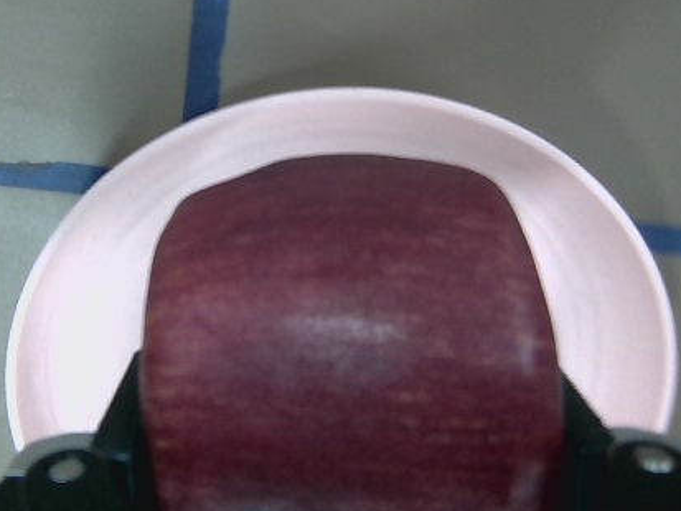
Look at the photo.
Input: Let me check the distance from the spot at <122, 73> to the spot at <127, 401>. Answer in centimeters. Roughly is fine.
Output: 12 cm.
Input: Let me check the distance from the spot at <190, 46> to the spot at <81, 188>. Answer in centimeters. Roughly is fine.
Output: 5 cm.
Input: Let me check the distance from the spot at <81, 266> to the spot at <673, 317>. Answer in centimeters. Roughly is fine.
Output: 19 cm.
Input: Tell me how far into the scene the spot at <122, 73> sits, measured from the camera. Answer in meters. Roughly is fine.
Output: 0.21 m.
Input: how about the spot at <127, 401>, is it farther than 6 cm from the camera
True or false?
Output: True.
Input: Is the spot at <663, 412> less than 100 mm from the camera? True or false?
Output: False.
